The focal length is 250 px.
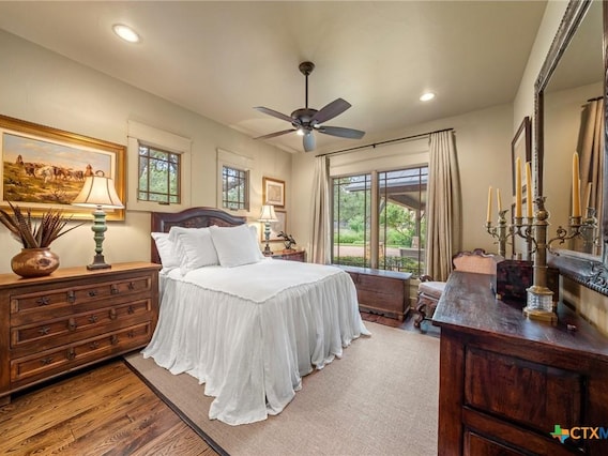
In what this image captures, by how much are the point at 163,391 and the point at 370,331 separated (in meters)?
2.22

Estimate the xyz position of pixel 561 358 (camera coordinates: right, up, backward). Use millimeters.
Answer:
(816, -413, -810)

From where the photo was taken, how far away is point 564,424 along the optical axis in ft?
2.68

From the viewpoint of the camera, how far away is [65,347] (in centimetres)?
196

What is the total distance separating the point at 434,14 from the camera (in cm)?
192

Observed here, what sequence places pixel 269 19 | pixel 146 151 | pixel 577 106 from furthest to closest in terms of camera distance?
pixel 146 151 → pixel 269 19 → pixel 577 106

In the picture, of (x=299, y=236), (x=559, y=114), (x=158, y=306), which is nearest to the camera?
(x=559, y=114)

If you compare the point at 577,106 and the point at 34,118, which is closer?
the point at 577,106

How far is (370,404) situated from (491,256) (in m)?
2.54

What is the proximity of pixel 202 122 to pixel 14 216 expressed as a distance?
7.74ft

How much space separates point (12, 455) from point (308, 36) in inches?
134

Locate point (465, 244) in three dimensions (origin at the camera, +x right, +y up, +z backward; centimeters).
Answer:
(229, -24, -361)

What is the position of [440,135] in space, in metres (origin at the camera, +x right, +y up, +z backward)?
(1.99, 1.35, -3.70)

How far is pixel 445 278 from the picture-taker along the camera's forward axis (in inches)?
140

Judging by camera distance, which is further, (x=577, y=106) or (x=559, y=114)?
(x=559, y=114)

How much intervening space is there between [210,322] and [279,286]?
2.15 feet

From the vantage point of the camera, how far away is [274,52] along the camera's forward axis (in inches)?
91.8

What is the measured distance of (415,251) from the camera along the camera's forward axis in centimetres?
409

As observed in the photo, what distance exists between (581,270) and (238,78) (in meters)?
3.10

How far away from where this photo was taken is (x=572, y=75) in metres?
1.28

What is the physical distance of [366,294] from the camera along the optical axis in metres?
3.71

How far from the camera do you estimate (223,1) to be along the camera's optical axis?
1.79 meters
